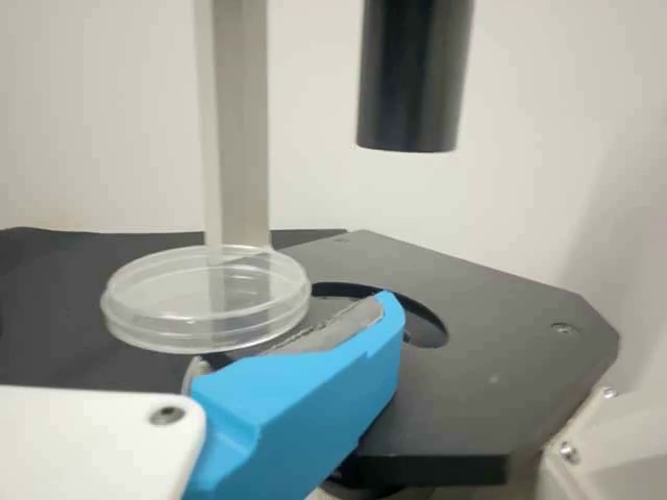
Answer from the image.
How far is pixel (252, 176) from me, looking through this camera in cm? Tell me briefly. Maybe 29.8cm.
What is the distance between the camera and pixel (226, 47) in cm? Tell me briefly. About 27.3cm from the camera.
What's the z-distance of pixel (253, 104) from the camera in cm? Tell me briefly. I'd estimate 29.2cm.
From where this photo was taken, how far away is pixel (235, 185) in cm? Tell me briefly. It's 28.9cm away.
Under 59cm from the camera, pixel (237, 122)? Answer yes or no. Yes.
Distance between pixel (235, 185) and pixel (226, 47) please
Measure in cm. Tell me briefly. Just about 8.2cm.
